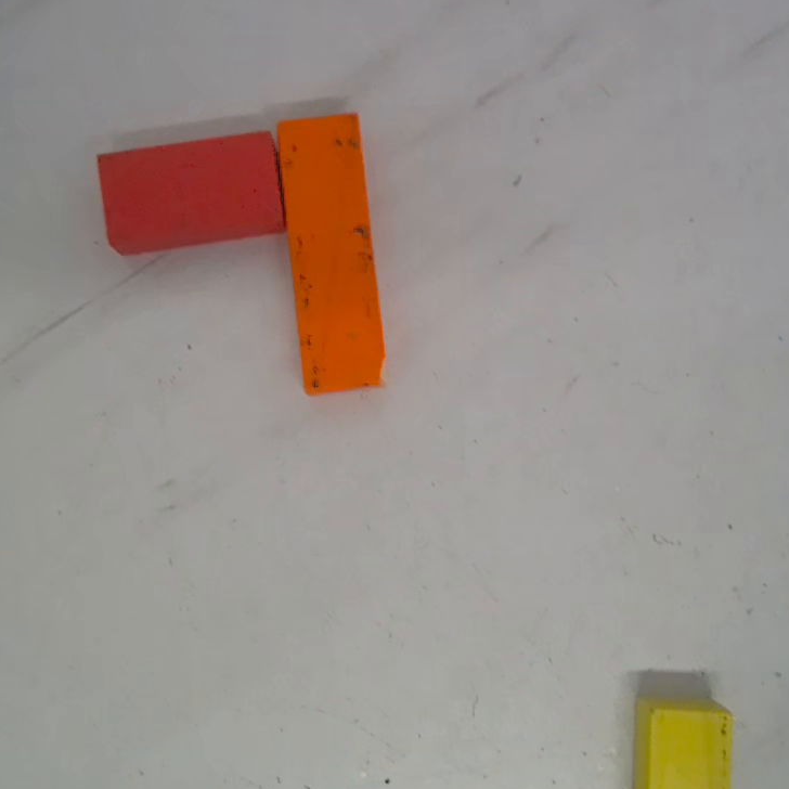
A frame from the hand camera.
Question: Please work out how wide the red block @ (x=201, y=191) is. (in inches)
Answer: 1.3 inches

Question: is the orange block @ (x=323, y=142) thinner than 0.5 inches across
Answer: No

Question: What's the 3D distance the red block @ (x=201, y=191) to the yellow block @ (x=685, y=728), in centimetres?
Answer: 23.6 centimetres

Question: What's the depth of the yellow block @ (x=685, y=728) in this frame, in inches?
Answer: 9.8 inches

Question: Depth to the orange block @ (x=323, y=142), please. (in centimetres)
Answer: 24.7 centimetres

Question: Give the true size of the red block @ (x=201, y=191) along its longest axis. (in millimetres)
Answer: 59 millimetres

